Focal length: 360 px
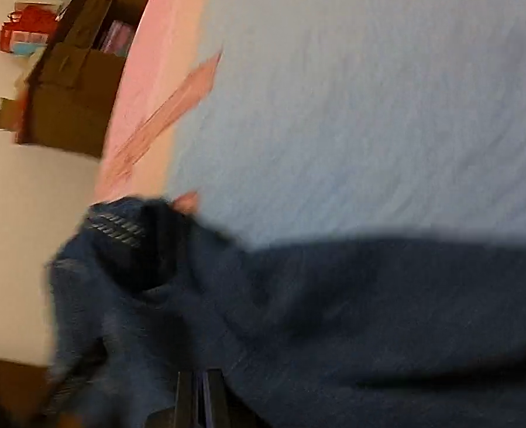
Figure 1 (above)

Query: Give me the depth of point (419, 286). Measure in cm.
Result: 9.7
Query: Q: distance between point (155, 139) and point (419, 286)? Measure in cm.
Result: 26.6
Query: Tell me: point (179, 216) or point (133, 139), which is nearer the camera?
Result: point (179, 216)
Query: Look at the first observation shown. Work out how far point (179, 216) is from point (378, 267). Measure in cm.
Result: 13.4
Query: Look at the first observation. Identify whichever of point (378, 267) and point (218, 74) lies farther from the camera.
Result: point (218, 74)
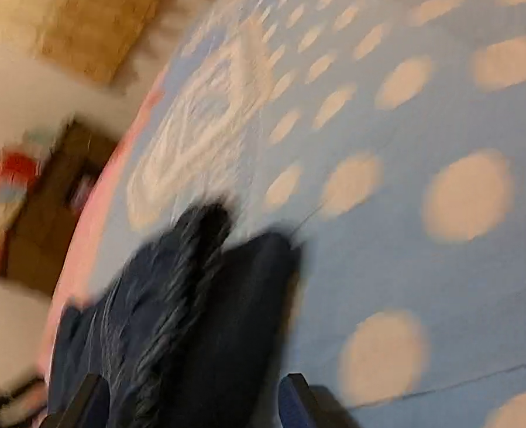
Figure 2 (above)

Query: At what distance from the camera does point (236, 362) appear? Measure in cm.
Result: 12.3
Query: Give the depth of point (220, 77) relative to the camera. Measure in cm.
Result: 38.5
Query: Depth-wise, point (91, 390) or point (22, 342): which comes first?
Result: point (91, 390)
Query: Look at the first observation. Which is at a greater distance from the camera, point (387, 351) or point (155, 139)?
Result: point (155, 139)
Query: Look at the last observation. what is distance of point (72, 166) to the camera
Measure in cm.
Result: 208.6
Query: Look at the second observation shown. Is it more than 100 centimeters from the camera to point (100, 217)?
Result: no
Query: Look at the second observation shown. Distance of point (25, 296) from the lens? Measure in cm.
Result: 190.8
